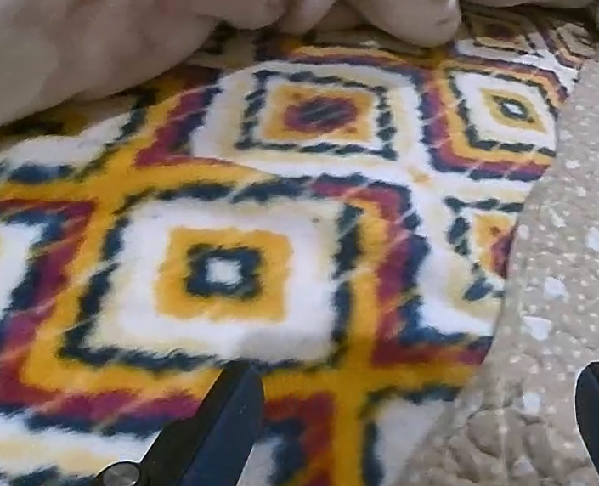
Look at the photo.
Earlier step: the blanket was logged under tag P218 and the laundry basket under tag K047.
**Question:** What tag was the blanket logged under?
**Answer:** P218

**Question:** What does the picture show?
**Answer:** A dark gripper is held over a colourful geometric-patterned blanket beside a beige quilted fabric, with a pale, soft-looking bulk along the top left.

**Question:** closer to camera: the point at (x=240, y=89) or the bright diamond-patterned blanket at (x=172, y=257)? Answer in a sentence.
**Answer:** Of the point at (x=240, y=89) and the bright diamond-patterned blanket at (x=172, y=257), the one in front from the camera's view is the bright diamond-patterned blanket at (x=172, y=257).

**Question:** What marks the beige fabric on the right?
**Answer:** Small pale dots and blotches

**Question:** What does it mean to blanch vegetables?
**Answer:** Boil briefly, then cool in ice water

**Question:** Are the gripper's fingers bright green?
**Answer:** No, they're dark, nearly black.

